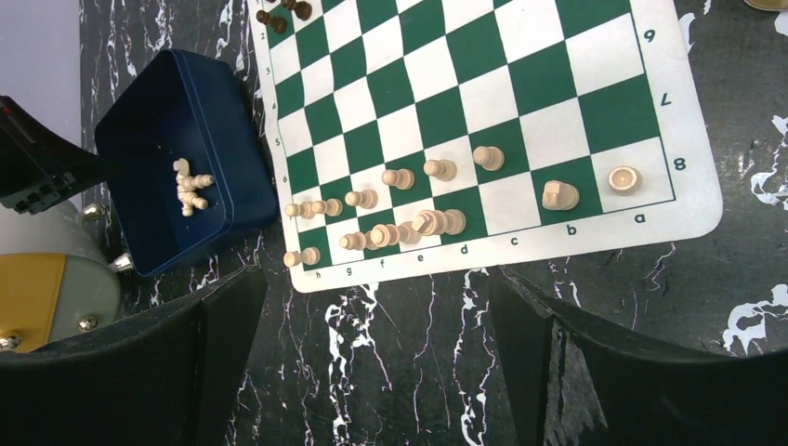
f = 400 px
Prompt: Please report the distance between the fingertips and the blue tray near column 176, row 118. No need to be exact. Spell it out.
Response: four hundred forty-eight millimetres

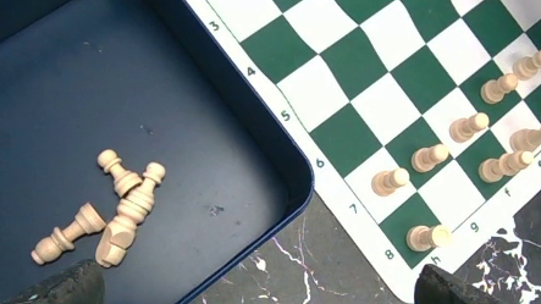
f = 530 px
Prompt: Please report the distance between the fingertips and the dark blue rectangular tray near column 68, row 66. No need to be exact. Spell it out.
Response: two hundred twenty-five millimetres

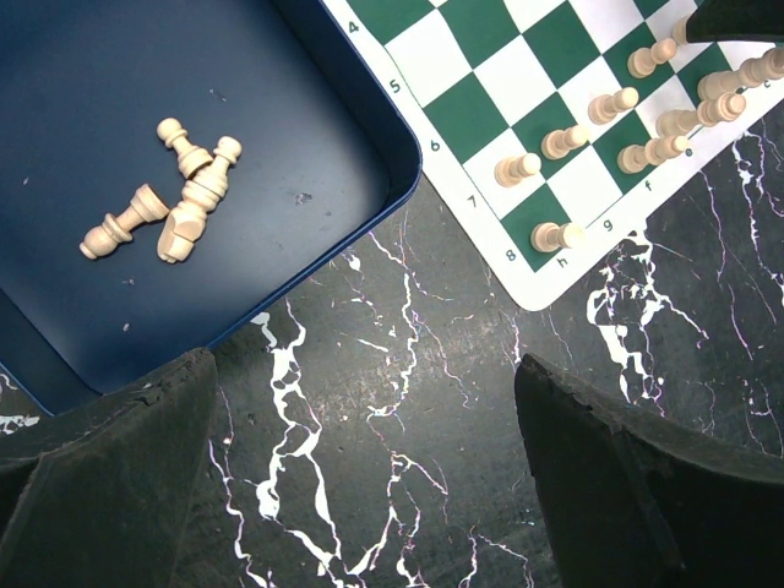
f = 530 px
Prompt: Please report the distance between the fingertips and the blue tray near column 70, row 72. No need to be exact. Spell it out.
Response: two hundred five millimetres

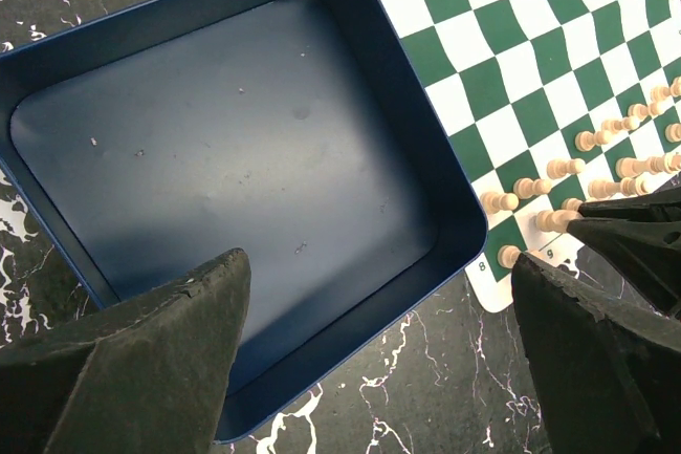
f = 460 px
Prompt: Please report the distance between the fingertips and the dark blue rectangular tray near column 214, row 124. No need to be exact. Spell it out.
Response: one hundred fifty-one millimetres

